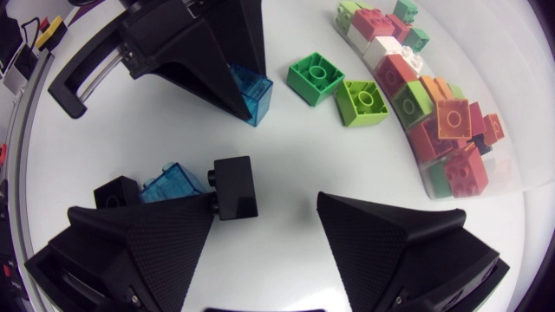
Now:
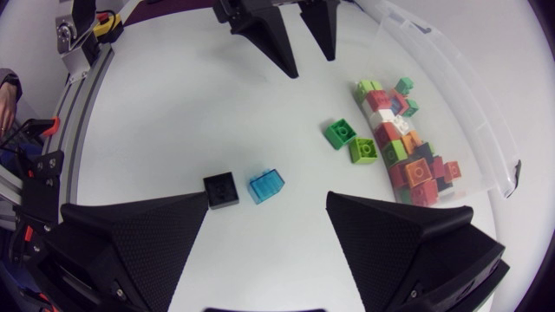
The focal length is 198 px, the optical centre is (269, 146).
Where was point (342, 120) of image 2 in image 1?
[316, 56]
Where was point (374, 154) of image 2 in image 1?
[380, 107]
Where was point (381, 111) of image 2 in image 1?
[379, 38]
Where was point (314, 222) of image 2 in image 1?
[279, 244]
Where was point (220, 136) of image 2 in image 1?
[129, 119]
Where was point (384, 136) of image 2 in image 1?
[393, 76]
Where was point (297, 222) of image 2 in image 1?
[246, 247]
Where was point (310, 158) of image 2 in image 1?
[264, 127]
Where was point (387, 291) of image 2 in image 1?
on the gripper
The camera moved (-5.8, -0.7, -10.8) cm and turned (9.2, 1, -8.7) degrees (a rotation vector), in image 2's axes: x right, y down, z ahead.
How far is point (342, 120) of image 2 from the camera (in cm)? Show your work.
In image 1: (316, 56)
Lens distortion: too large to triangulate
Depth ≈ 26.5 cm
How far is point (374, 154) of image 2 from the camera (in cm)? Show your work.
In image 1: (380, 107)
Lens distortion: too large to triangulate
Depth ≈ 24.7 cm
